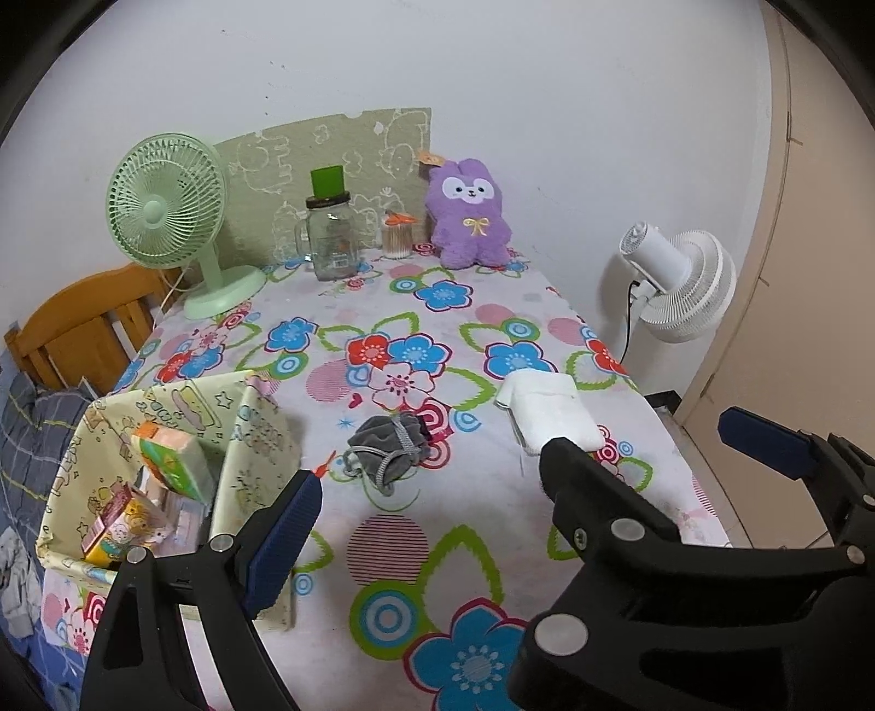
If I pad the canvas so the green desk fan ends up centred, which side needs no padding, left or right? right
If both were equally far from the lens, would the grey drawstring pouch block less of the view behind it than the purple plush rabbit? yes
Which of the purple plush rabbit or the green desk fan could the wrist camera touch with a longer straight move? the purple plush rabbit
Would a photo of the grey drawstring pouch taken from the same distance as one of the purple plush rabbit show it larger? no
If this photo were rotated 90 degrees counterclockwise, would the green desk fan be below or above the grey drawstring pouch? below
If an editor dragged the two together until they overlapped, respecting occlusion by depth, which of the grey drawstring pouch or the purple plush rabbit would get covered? the purple plush rabbit
